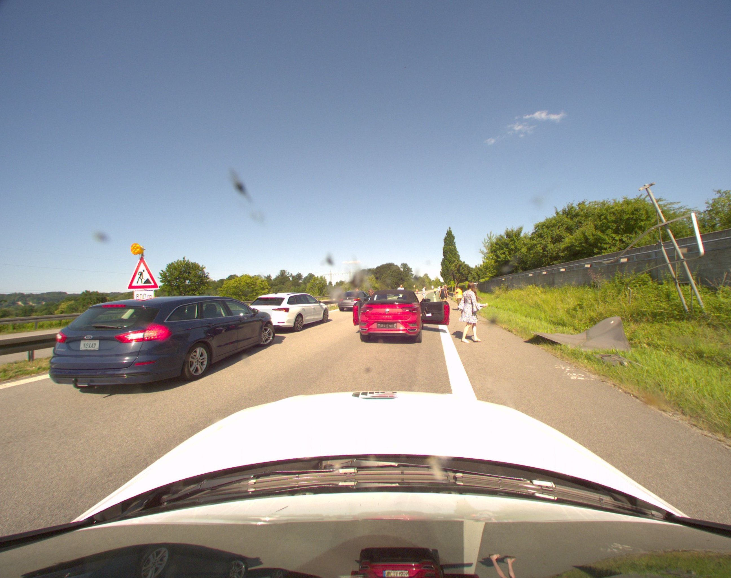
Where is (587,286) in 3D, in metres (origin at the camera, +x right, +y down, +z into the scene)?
(10.24, -0.03, 12.91)

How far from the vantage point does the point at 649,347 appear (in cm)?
632

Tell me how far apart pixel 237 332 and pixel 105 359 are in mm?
2390

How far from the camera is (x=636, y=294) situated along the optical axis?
896 cm

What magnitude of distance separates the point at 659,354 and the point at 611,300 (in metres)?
4.86

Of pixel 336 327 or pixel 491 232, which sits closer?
pixel 336 327

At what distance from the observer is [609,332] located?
25.5 ft

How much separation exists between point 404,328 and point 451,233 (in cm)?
5977

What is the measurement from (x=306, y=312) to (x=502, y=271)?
1052 inches

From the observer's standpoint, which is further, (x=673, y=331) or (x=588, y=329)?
(x=588, y=329)

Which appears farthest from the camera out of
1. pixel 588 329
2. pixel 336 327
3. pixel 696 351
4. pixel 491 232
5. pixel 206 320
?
pixel 491 232

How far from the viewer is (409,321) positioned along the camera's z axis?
732 centimetres

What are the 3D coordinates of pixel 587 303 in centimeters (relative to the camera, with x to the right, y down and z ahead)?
(847, 64, 1070)

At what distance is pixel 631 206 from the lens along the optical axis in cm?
1388

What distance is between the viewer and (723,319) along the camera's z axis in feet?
20.0

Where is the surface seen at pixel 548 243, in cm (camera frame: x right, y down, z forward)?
(1305, -321, 2009)

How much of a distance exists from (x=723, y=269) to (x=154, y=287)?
16340mm

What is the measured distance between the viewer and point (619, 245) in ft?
45.2

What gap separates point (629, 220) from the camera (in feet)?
43.8

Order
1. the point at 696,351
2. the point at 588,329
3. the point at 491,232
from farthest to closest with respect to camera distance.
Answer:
the point at 491,232 > the point at 588,329 > the point at 696,351

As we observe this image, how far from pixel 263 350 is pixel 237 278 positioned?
4326 centimetres

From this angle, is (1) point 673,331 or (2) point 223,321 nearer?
(2) point 223,321

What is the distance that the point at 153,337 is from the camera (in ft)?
13.6
